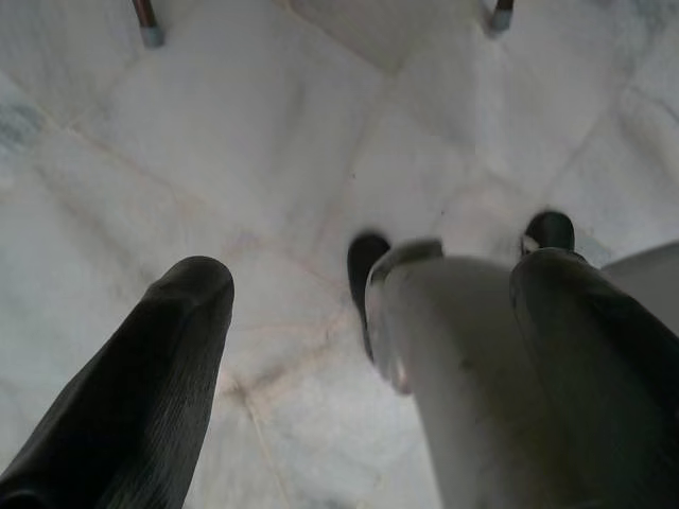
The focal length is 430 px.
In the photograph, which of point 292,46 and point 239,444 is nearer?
point 292,46

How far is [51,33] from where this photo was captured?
1.761 ft

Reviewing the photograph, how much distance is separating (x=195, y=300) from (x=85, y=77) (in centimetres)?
60.0

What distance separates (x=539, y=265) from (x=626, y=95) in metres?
0.60

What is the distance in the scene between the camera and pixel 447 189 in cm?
56.5

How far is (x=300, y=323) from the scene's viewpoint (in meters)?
0.58

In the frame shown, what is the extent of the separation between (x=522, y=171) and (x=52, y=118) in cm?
61.1

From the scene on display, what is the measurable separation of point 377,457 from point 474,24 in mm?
595

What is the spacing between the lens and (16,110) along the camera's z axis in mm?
549

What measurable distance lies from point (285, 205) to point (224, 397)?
27.8 centimetres

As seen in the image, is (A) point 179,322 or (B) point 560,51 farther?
(B) point 560,51

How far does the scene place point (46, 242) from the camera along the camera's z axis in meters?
0.57

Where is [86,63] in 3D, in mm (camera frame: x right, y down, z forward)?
(-322, -241, 542)

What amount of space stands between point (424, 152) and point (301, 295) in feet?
0.81

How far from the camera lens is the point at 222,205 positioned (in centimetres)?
56.4

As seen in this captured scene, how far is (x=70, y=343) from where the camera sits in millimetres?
588

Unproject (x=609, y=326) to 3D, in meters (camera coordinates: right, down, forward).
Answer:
(0.044, 0.012, 0.071)

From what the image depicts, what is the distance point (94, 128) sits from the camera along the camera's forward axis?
1.808 feet

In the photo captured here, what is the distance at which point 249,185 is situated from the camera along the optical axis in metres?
0.56

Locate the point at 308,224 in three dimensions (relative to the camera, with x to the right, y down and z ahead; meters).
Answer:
(-0.044, -0.039, 0.568)

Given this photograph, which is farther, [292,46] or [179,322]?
[292,46]
